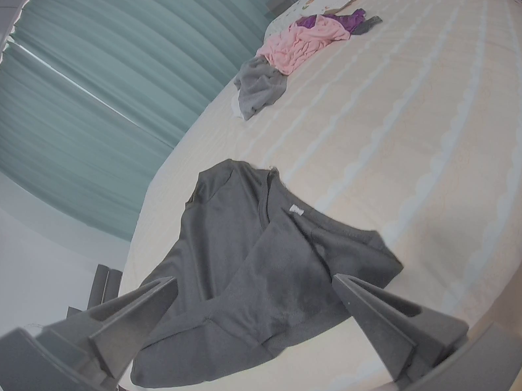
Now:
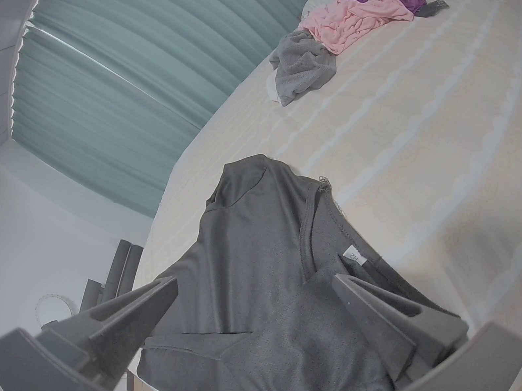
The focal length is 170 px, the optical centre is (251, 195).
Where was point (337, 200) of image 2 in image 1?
[283, 179]
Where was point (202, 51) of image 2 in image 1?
[173, 74]
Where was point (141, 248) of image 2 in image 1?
[119, 271]
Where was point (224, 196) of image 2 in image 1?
[201, 196]
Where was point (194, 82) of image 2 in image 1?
[166, 103]
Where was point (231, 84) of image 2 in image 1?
[201, 104]
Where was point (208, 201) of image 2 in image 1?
[187, 203]
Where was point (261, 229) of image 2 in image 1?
[231, 212]
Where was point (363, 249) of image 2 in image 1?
[301, 206]
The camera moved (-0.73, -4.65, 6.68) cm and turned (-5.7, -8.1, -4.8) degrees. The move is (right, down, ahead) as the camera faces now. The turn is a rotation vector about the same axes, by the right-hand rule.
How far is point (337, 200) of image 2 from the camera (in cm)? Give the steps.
Match in image 1: (283, 179)
Lens distortion: too large to triangulate
Estimated depth ≈ 17.0 cm
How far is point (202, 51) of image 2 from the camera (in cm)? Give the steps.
Match in image 1: (173, 74)
Lens distortion: too large to triangulate
Estimated depth ≈ 110.6 cm
